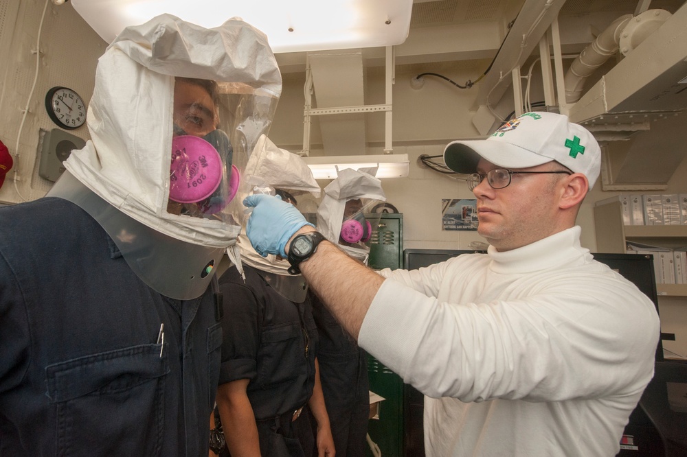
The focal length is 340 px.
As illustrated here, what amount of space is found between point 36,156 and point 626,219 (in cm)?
455

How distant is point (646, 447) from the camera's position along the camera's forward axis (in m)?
1.97

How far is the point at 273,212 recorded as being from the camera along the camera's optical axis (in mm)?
983

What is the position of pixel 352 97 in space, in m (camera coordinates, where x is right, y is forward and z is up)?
(0.07, 2.78, 1.07)

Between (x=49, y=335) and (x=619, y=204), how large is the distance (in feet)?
12.7

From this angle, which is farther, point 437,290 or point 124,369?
point 437,290

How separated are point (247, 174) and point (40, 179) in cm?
191

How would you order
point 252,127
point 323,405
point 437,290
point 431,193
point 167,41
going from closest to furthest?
point 167,41 → point 252,127 → point 437,290 → point 323,405 → point 431,193

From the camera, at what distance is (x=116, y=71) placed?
665mm

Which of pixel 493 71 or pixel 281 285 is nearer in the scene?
pixel 281 285

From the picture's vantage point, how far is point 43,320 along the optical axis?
1.90 ft

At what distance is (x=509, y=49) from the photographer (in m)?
2.67

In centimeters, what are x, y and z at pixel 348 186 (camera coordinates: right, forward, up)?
(3, 188, 23)

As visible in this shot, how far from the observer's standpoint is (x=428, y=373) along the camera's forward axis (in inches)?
28.2

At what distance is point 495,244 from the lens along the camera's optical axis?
1.17 metres

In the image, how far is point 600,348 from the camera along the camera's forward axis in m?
0.77

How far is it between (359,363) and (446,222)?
6.58 ft

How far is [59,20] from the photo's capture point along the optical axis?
2367 mm

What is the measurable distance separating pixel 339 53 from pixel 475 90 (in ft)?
6.32

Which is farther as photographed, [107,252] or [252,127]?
[252,127]

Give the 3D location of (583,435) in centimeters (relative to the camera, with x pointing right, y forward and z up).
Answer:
(64, 90, -55)

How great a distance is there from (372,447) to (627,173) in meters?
3.37

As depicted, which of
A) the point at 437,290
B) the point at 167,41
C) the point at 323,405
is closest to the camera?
the point at 167,41
